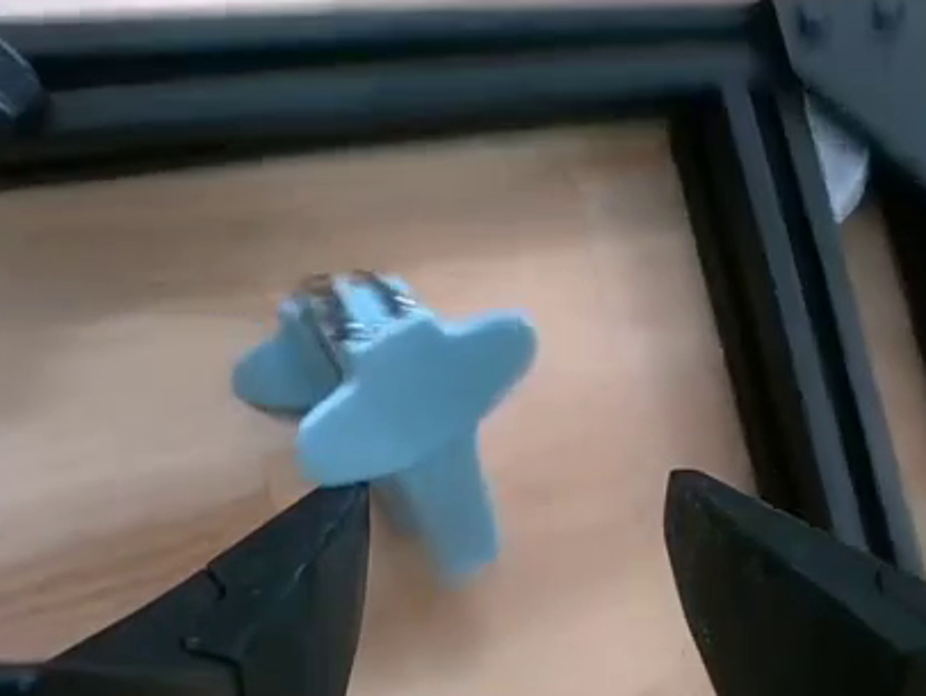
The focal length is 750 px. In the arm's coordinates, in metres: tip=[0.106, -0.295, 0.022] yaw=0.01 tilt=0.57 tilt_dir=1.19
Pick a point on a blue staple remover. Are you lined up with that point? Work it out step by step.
Blue staple remover: pixel (388, 395)
Where the gripper would land: (496, 497)
Error right in the picture ≈ -0.021 m
Error up in the picture ≈ 0.015 m
Picture right, in the arm's axes = (cos(yaw), sin(yaw)) = (cos(0.01), sin(0.01)) = (1.000, 0.010)
Picture up, in the arm's axes = (-sin(yaw), cos(yaw)) = (-0.010, 1.000)
Move = error right × picture right + error up × picture up = -0.021 × (1.000, 0.010) + 0.015 × (-0.010, 1.000) = (-0.021, 0.015) m
Goal = tip + move = (0.106, -0.295) + (-0.021, 0.015) = (0.085, -0.280) m
Distance to move = √((-0.021)² + 0.015²) = 0.026 m
Lined up (within 0.02 m)? 0.026 ≥ 0.02, so no
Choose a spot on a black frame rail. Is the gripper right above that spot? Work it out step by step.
Black frame rail: pixel (856, 373)
Where the gripper would land: (496, 497)
Error right in the picture ≈ 0.074 m
Error up in the picture ≈ 0.024 m
Picture right, in the arm's axes = (cos(yaw), sin(yaw)) = (cos(0.01), sin(0.01)) = (1.000, 0.010)
Picture up, in the arm's axes = (-sin(yaw), cos(yaw)) = (-0.010, 1.000)
Move = error right × picture right + error up × picture up = 0.074 × (1.000, 0.010) + 0.024 × (-0.010, 1.000) = (0.074, 0.025) m
Goal = tip + move = (0.106, -0.295) + (0.074, 0.025) = (0.180, -0.270) m
Distance to move = √(0.074² + 0.025²) = 0.078 m
Lined up (within 0.02 m)? 0.078 ≥ 0.02, so no
